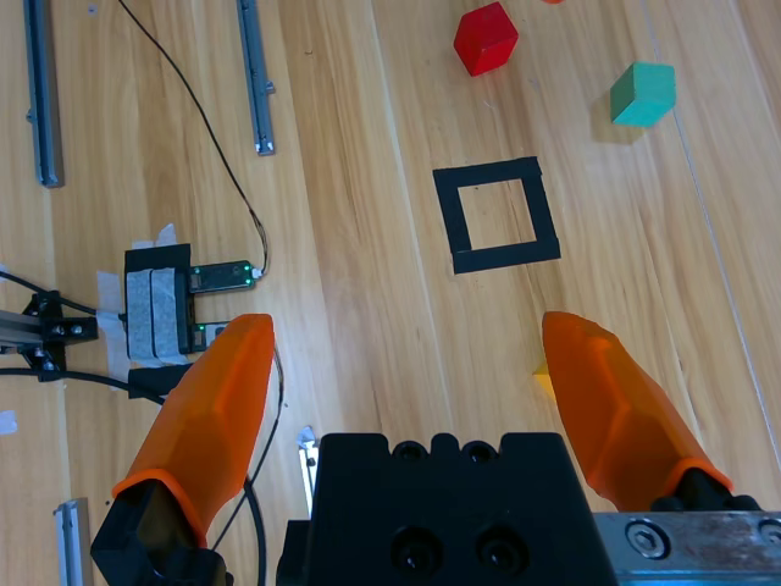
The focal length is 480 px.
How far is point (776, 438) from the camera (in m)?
0.427
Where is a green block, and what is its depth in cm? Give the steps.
Location: (643, 92)
Edge pixels: (643, 62), (643, 126)
Size in pixels = 126 - 62 = 64 px
Physical size ≈ 5.7 cm
Distance from the camera = focal length * physical size / size in pixels = 480 * 5.7 / 64 = 42.8 cm
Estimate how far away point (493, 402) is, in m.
0.417
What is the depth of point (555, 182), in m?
0.456
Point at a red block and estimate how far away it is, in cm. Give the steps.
Location: (486, 37)
Edge pixels: (459, 53), (512, 23)
Size in pixels = sqrt((512 - 459)^2 + (53 - 23)^2) = 61 px
Physical size ≈ 5.4 cm
Distance from the camera = focal length * physical size / size in pixels = 480 * 5.4 / 61 = 42.5 cm
